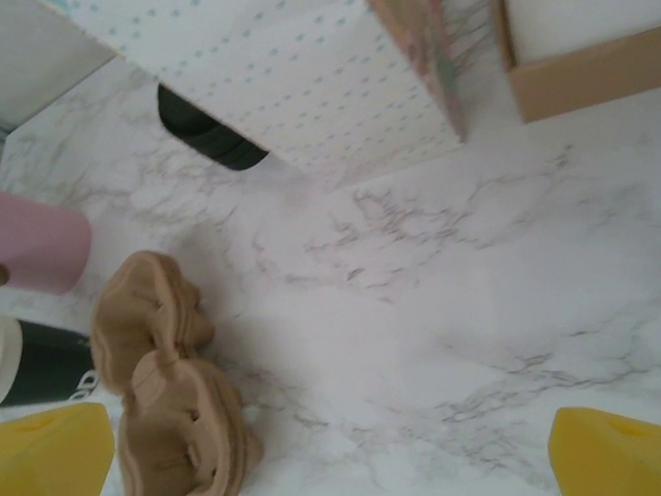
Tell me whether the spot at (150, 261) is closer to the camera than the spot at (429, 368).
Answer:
no
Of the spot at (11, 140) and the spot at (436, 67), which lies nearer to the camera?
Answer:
the spot at (436, 67)
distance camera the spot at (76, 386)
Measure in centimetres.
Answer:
approximately 42.8 centimetres
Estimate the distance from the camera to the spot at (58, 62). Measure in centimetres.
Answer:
approximately 68.3 centimetres
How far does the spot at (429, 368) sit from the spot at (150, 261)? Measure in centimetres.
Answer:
approximately 23.2 centimetres
